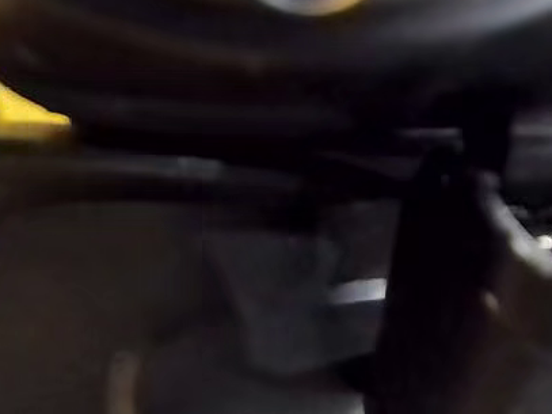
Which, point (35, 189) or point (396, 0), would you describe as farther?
point (35, 189)

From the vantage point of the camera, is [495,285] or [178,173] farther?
[178,173]

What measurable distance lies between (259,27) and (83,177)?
36mm

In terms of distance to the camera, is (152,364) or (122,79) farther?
(152,364)

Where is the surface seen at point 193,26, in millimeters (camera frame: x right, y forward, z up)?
(-9, 50, 21)

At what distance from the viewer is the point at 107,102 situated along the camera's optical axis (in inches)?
2.33

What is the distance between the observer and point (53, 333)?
76 millimetres

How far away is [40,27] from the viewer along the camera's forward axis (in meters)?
0.052

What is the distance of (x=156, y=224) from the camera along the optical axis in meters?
0.070

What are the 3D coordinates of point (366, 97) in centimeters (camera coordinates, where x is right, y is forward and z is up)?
(1.2, 5.4, 1.4)

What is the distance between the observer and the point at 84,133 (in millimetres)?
65

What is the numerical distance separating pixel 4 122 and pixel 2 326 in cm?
3.6

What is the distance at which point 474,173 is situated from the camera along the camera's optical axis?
0.053 m

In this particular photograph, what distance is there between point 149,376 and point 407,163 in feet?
0.208

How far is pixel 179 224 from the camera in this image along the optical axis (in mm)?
71

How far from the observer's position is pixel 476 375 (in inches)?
1.87

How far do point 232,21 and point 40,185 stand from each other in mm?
41

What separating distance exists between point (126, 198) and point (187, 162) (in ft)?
0.038

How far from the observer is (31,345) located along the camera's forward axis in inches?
3.02

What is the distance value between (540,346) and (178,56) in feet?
0.177

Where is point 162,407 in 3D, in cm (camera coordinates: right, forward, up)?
(-2.3, 8.3, -4.2)
